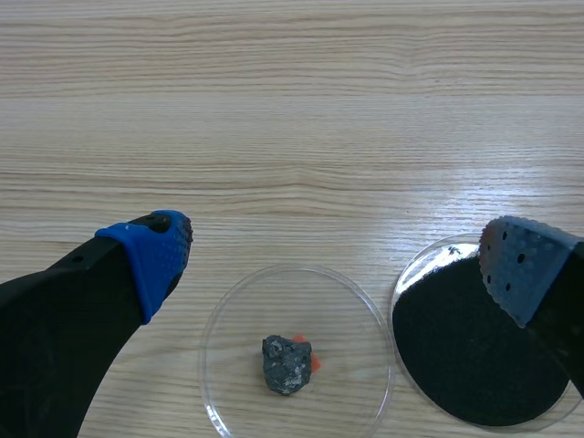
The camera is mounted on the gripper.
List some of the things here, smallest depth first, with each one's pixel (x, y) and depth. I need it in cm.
1. dark gray rock: [286, 365], 15.9 cm
2. clear petri dish: [349, 396], 17.2 cm
3. black powder: [463, 350], 17.3 cm
4. red plastic piece: [316, 364], 17.8 cm
5. clear petri dish: [447, 251], 19.6 cm

